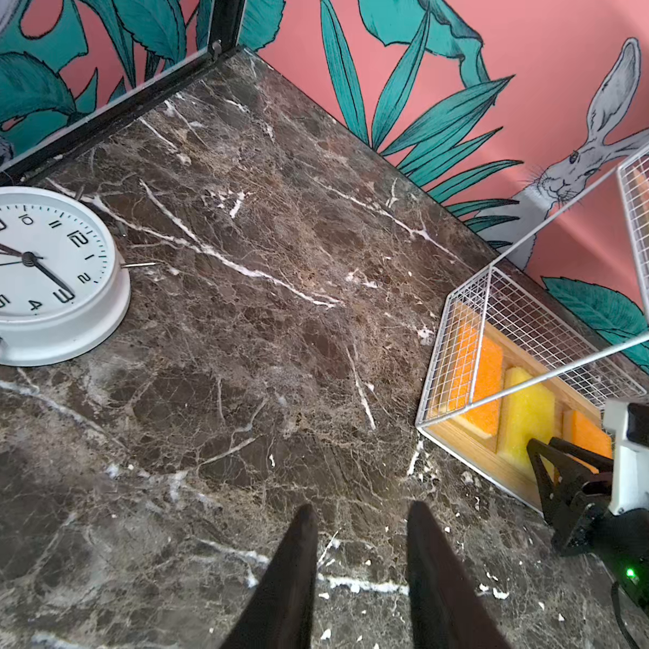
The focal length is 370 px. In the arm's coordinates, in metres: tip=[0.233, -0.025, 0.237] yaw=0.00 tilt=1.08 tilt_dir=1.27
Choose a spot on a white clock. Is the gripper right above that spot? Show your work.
White clock: at (25, 282)
Where the gripper would land: (200, 539)
Gap right in the image ≈ -0.146 m
Gap up in the image ≈ 0.138 m
Image right, in the arm's axes = (cos(yaw), sin(yaw)) = (cos(0.00), sin(0.00)) = (1.000, 0.000)
Image up, in the arm's axes = (-sin(yaw), cos(yaw)) = (0.000, 1.000)
Move = gap right × image right + gap up × image up = -0.146 × (1.000, 0.000) + 0.138 × (0.000, 1.000) = (-0.146, 0.138) m
Goal = tip + move = (0.233, -0.025) + (-0.146, 0.138) = (0.087, 0.113) m
Distance to move = √((-0.146)² + 0.138²) = 0.201 m
Lined up (within 0.02 m)? 0.201 ≥ 0.02, so no
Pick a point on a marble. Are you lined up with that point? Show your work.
Marble: at (75, 501)
Where the gripper would land: (200, 539)
Gap right in the image ≈ -0.083 m
Gap up in the image ≈ 0.021 m
Image right, in the arm's axes = (cos(yaw), sin(yaw)) = (cos(0.00), sin(0.00)) = (1.000, 0.000)
Image up, in the arm's axes = (-sin(yaw), cos(yaw)) = (0.000, 1.000)
Move = gap right × image right + gap up × image up = -0.083 × (1.000, 0.000) + 0.021 × (0.000, 1.000) = (-0.083, 0.021) m
Goal = tip + move = (0.233, -0.025) + (-0.083, 0.021) = (0.150, -0.004) m
Distance to move = √((-0.083)² + 0.021²) = 0.086 m
Lined up (within 0.02 m)? 0.086 ≥ 0.02, so no
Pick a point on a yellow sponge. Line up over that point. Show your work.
Yellow sponge: at (529, 406)
Where the gripper would land: (200, 539)
Gap right in the image ≈ 0.351 m
Gap up in the image ≈ 0.132 m
Image right, in the arm's axes = (cos(yaw), sin(yaw)) = (cos(0.00), sin(0.00)) = (1.000, 0.000)
Image up, in the arm's axes = (-sin(yaw), cos(yaw)) = (0.000, 1.000)
Move = gap right × image right + gap up × image up = 0.351 × (1.000, 0.000) + 0.132 × (0.000, 1.000) = (0.351, 0.132) m
Goal = tip + move = (0.233, -0.025) + (0.351, 0.132) = (0.584, 0.107) m
Distance to move = √(0.351² + 0.132²) = 0.375 m
Lined up already (within 0.02 m)? 0.375 ≥ 0.02, so no
